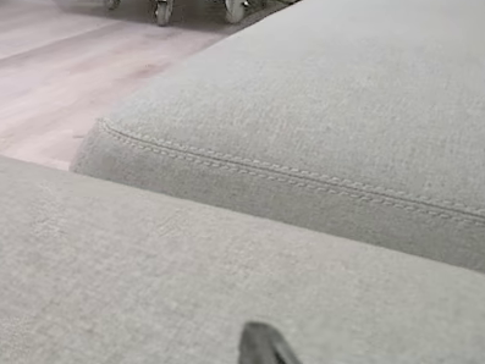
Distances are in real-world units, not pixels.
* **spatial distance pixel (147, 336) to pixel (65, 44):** 85.0 inches
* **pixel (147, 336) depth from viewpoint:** 6.0 inches
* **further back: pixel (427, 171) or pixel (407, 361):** Pixel (427, 171)
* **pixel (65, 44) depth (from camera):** 85.0 inches
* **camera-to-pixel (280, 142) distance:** 17.3 inches
